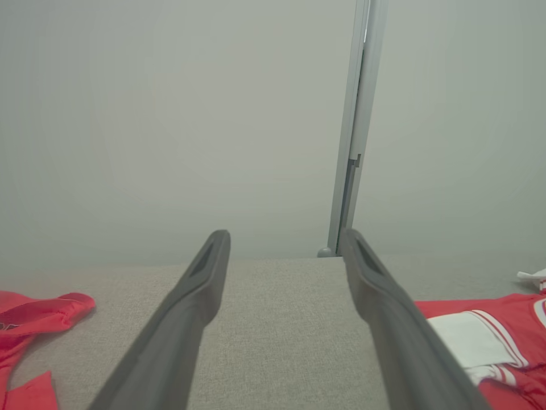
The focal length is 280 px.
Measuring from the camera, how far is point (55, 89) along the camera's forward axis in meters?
0.54

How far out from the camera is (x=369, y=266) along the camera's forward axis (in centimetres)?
8.5

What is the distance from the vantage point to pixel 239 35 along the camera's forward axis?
55.8 centimetres

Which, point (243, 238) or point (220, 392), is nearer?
point (220, 392)

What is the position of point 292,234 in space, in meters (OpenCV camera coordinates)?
(0.050, 0.078, 0.736)

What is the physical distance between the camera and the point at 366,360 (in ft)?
0.86

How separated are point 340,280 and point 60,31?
0.65m

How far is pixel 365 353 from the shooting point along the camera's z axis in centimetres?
27.0

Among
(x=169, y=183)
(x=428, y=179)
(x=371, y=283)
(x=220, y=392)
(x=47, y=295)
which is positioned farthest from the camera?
(x=428, y=179)

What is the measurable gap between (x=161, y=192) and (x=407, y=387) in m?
0.65

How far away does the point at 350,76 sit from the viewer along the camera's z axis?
620 mm

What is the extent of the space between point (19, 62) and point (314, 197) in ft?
2.12

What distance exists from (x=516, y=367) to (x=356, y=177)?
526 mm

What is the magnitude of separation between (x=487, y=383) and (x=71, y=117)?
0.74 m

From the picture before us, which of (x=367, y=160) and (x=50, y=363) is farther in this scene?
(x=367, y=160)

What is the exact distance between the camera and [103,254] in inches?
26.20

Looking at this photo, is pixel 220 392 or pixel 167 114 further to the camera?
pixel 167 114

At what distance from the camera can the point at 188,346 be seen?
0.07 metres

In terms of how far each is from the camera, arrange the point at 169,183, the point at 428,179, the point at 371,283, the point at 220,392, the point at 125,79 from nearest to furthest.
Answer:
the point at 371,283 → the point at 220,392 → the point at 125,79 → the point at 169,183 → the point at 428,179

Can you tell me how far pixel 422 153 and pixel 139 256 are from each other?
2.460 feet

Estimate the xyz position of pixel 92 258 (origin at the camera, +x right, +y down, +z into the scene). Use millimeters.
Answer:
(-411, 121, 663)

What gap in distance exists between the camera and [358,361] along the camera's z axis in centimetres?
26.2

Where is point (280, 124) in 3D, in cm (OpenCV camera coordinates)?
(1.8, -18.0, 63.3)
